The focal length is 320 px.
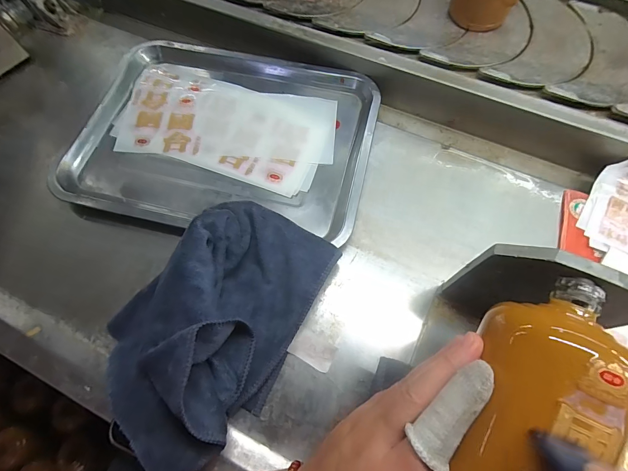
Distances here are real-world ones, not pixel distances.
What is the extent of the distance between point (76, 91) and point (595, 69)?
69.3 cm

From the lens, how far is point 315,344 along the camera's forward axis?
309 millimetres

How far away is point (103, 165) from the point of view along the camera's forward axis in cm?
39.7

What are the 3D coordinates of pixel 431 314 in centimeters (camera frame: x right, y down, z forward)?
(11.5, 7.7, 31.5)

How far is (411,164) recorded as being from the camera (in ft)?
1.292

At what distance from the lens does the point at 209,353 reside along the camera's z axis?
0.827ft

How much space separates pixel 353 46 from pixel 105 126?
13.29 inches

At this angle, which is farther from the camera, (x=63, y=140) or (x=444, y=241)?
(x=63, y=140)

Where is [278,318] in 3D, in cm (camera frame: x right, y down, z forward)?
(-3.3, 7.9, 30.7)

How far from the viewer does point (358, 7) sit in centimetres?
46.3

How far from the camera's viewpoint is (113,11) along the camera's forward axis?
0.571m

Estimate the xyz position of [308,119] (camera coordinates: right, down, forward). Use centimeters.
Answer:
(-0.7, -15.1, 42.2)

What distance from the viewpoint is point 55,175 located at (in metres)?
0.383

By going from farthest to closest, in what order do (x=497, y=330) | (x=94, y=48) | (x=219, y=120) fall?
(x=94, y=48), (x=219, y=120), (x=497, y=330)

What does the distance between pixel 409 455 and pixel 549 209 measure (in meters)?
0.318

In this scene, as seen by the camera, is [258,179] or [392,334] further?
[258,179]

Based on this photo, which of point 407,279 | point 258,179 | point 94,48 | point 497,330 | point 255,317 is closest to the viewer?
point 497,330

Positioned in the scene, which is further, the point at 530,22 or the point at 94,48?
the point at 94,48

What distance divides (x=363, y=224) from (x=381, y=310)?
3.77 inches

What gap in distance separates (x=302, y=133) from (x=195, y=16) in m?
0.252

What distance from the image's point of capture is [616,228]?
1.141ft

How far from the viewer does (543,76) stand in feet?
1.313

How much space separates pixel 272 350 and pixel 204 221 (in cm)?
13.2
